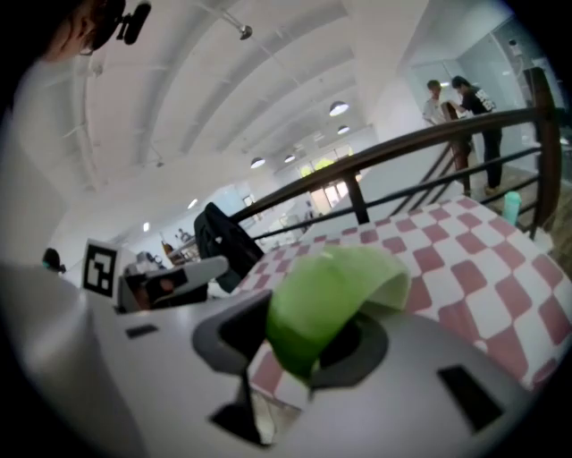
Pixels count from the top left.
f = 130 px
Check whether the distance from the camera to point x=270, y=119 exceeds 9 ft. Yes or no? Yes
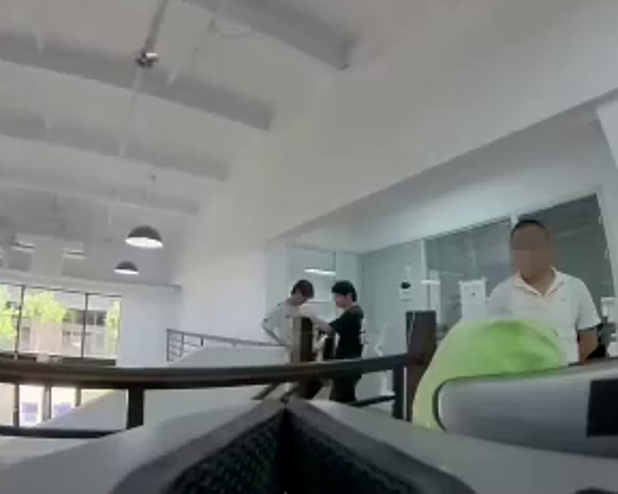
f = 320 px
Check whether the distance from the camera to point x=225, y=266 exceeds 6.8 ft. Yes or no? Yes
